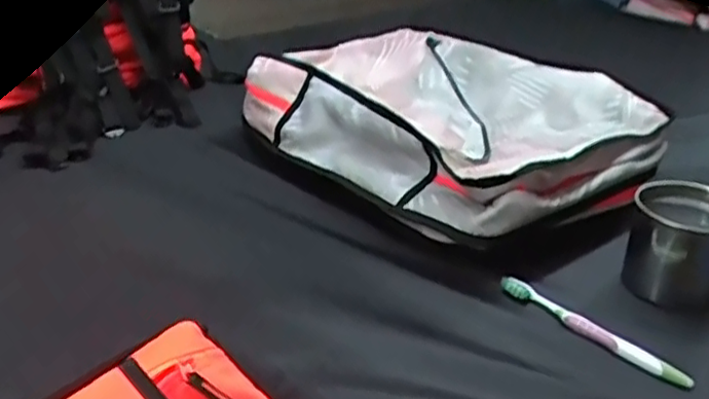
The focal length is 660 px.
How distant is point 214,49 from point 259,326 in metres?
0.782

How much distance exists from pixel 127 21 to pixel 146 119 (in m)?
0.160

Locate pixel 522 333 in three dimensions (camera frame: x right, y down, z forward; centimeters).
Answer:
(15.1, 12.0, 59.4)

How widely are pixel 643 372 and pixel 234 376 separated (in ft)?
1.132

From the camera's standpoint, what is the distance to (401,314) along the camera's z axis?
61.3cm

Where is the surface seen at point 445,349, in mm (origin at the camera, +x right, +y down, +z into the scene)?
(79, 129, 572)

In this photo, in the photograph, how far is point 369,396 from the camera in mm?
526

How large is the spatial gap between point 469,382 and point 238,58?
0.906 m

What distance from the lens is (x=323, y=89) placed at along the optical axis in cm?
85.2

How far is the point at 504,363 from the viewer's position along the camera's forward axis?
1.842 feet

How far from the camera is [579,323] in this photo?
23.89 inches

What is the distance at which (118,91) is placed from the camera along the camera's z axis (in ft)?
3.330

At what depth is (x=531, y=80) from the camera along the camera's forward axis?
93.4 cm

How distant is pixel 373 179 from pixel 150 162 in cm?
33.4

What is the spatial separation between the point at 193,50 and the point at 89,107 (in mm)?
278

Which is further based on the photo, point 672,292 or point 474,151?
point 474,151

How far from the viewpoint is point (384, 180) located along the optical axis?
0.740 meters

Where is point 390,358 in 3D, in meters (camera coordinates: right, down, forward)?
(0.031, 0.135, 0.564)

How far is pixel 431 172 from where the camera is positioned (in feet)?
2.356

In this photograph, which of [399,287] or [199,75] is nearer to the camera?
[399,287]

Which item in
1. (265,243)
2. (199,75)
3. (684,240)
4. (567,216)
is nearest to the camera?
(684,240)

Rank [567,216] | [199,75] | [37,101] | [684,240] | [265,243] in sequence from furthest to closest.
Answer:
[199,75], [37,101], [567,216], [265,243], [684,240]

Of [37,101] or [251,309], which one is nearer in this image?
[251,309]
